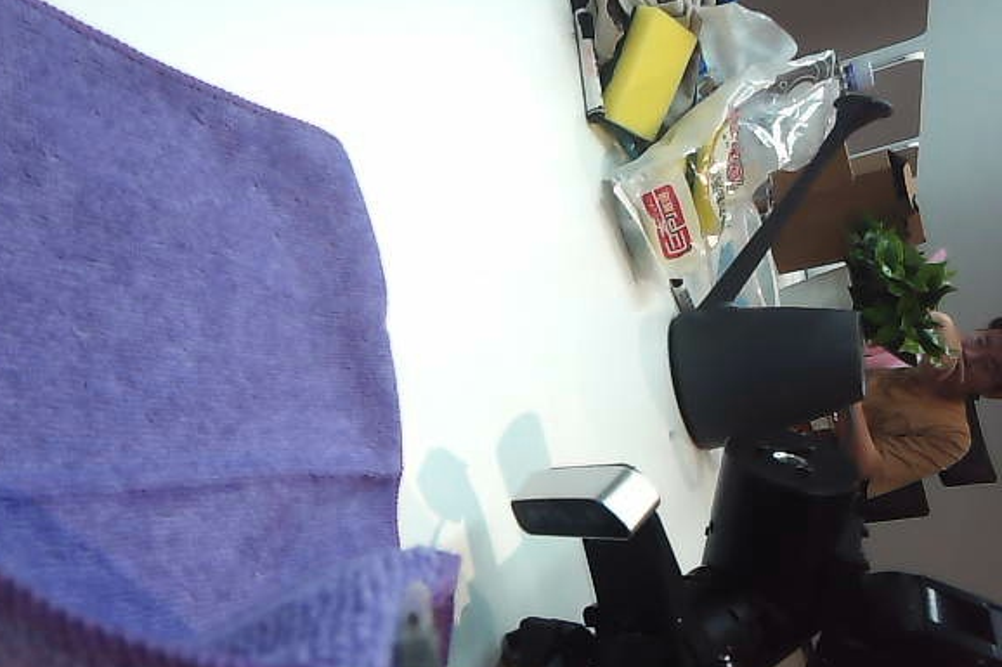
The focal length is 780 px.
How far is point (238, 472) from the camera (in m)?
0.284
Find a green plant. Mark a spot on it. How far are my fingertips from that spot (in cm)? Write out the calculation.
Where the fingertips would meet: pixel (385, 643), depth ≈ 9.5 cm
Green plant: pixel (900, 286), depth ≈ 131.2 cm
Ahead = object depth - fingertip depth = 131.2 - 9.5 = 121.7 cm
Right of the fingertips ≈ 73.6 cm
Down from the fingertips ≈ -10.6 cm
Straight-line distance = √(ahead² + right² + down²) = √(121.7² + 73.6² + (-10.6)²) = 142.6 cm
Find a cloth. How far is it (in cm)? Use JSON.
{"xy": [148, 446], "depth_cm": 25.2}
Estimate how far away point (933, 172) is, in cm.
262.6
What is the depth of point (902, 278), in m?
1.312
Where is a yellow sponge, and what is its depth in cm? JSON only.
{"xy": [657, 49], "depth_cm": 71.0}
